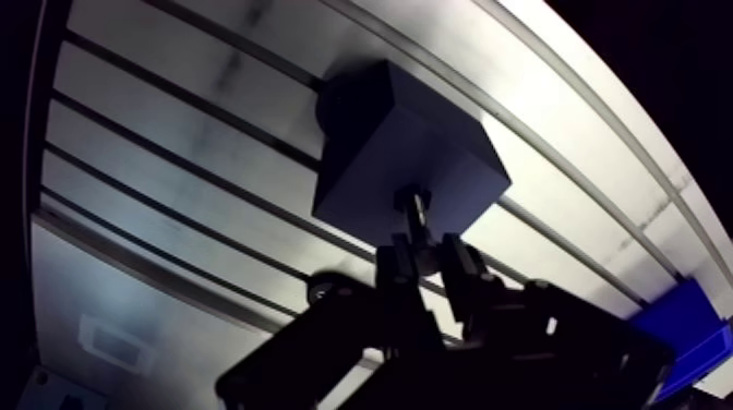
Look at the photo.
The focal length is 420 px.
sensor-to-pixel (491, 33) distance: 0.220 metres
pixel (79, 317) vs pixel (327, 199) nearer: Pixel (327, 199)
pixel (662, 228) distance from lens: 0.304 metres
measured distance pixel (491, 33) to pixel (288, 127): 0.138 metres
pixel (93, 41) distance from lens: 0.230 metres
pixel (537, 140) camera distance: 0.267 metres
